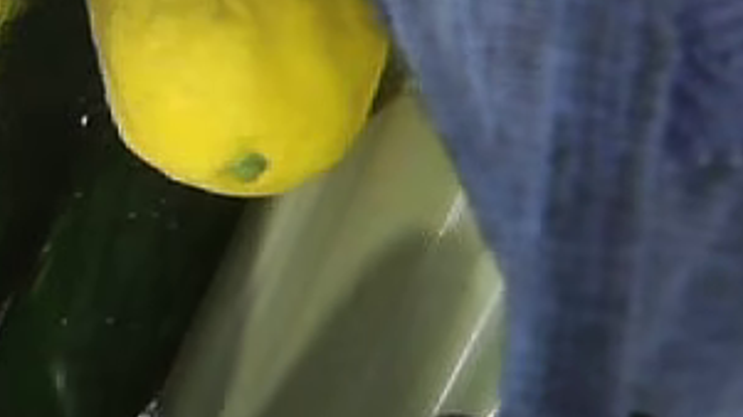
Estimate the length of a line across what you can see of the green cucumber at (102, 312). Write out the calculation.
True size ≈ 3.3 cm
Endpoints: (28, 279), (178, 347)
Size in the image = sqrt((178 - 28)^2 + (347 - 279)^2) = 165 px
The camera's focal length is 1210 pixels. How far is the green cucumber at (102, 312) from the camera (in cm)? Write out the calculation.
Distance = focal length * true size / size in the image = 1210 * 3.3 / 165 = 24.2 cm
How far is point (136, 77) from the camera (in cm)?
19.7
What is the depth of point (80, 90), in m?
0.238
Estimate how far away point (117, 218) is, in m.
0.246
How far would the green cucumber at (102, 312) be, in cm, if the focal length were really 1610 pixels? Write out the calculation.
Distance = focal length * true size / size in the image = 1610 * 3.3 / 165 = 32.2 cm
